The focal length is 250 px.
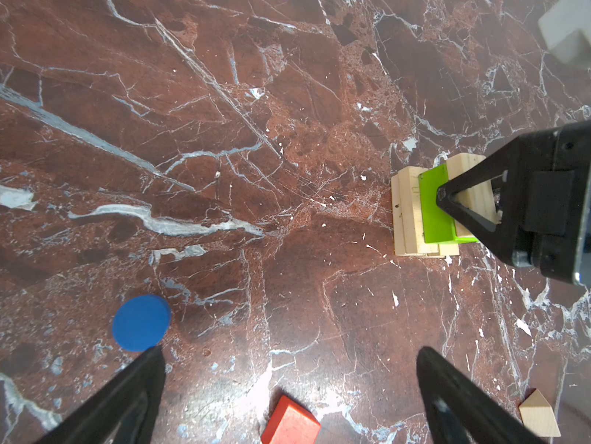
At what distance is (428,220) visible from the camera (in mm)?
220

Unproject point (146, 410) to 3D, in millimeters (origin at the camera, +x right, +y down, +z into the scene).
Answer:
(-51, 60, 84)

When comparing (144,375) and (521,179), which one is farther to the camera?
(521,179)

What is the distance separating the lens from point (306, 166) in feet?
0.743

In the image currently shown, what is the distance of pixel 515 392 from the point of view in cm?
27.6

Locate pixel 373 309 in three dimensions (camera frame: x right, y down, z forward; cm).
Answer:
(7.1, 7.5, 22.8)

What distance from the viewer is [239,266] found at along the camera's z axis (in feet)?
0.629

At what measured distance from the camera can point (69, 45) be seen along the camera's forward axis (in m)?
0.173

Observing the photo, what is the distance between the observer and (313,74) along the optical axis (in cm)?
24.5

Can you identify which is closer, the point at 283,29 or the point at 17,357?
the point at 17,357

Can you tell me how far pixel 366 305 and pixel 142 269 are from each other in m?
0.183

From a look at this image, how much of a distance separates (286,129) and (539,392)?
1.273 feet

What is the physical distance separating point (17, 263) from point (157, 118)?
0.121 meters

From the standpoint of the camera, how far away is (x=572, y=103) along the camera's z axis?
43.1 centimetres

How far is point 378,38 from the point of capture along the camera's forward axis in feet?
0.935

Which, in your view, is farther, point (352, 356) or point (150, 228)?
point (352, 356)

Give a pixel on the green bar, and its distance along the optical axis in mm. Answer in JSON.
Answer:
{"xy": [435, 208], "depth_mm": 214}

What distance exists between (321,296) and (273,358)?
0.192 ft
